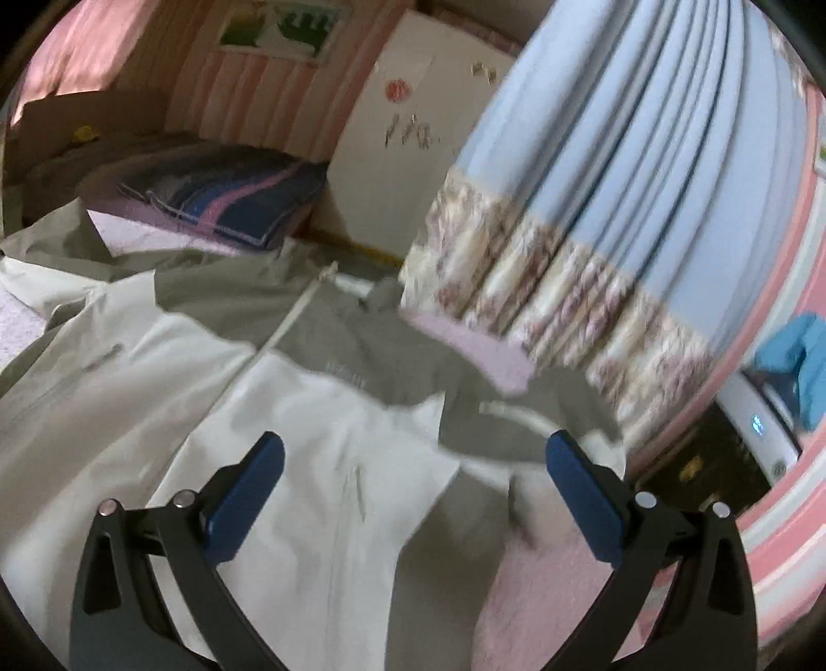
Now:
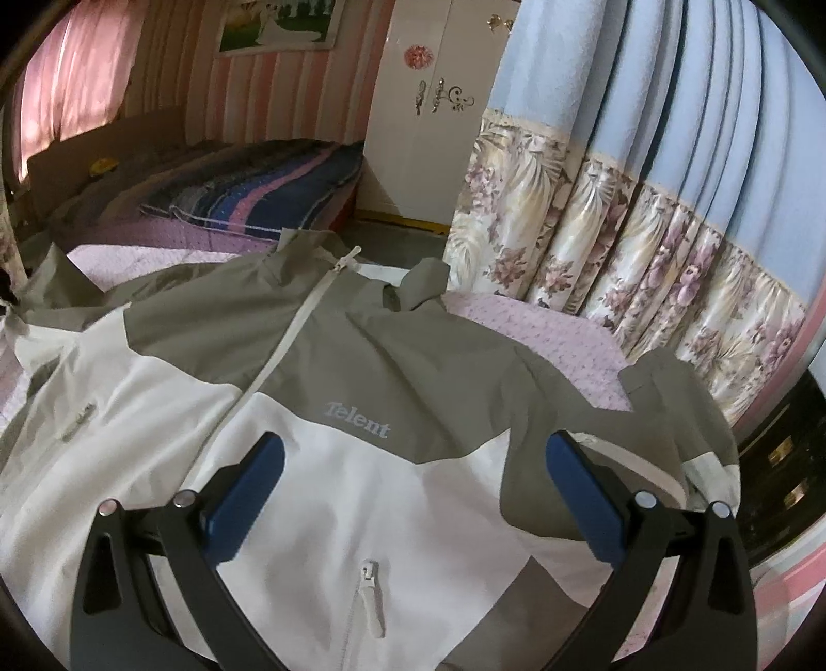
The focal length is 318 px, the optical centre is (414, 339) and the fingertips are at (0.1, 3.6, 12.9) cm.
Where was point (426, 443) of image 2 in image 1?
[390, 395]
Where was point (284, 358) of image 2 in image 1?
[288, 331]
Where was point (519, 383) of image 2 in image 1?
[452, 370]
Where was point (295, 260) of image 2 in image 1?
[296, 265]
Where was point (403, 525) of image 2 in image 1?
[377, 443]
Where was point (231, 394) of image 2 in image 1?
[248, 351]
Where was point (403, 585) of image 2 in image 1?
[377, 484]
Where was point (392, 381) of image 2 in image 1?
[366, 355]
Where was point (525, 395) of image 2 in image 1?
[456, 375]
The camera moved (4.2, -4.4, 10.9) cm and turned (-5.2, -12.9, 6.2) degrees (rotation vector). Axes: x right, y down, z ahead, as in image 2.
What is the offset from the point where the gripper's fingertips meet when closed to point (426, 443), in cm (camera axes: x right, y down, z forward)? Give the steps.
Match in image 1: (390, 395)
Lens distortion: small
Corrected for the turn = (390, 395) rotated by (5.2, 12.9, -6.2) degrees = (466, 364)
Shift in y = 364 − 443 = -79 px
Pixels from centre = 364 − 339 = 25 px
Depth = (focal length × move down − pixels from centre × move ahead) / shift = (318 × (-4.4) − 25 × 10.9) / (-79) = (-1399.2 − 272.5) / (-79) = -1671.7 / (-79) = 21.2 cm
Right of the camera ≈ 0.8 cm
Down from the camera ≈ 7.2 cm
From the fingertips = (right, down, depth) − fingertips = (0.8, 7.2, 21.2) − (0.1, 3.6, 12.9) = (0.7, 3.6, 8.3) cm
If I closed now, would that point be between the fingertips? no
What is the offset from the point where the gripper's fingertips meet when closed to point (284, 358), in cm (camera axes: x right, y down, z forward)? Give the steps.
Match in image 1: (288, 331)
Lens distortion: small
Corrected for the turn = (288, 331) rotated by (5.2, 12.9, -6.2) degrees = (363, 312)
Shift in x = 363 − 284 = 79 px
Pixels from centre = 363 − 414 = -51 px
Depth = (focal length × move right − pixels from centre × move ahead) / shift = (318 × 4.2 − (-51) × 10.9) / 79 = (1335.6 − (-555.9)) / 79 = 1891.5 / 79 = 23.9 cm
Right of the camera ≈ -10.4 cm
Down from the camera ≈ 1.6 cm
From the fingertips = (right, down, depth) − fingertips = (-10.4, 1.6, 23.9) − (0.1, 3.6, 12.9) = (-10.5, -2.0, 11.0) cm
If I closed now, would that point be between the fingertips? no
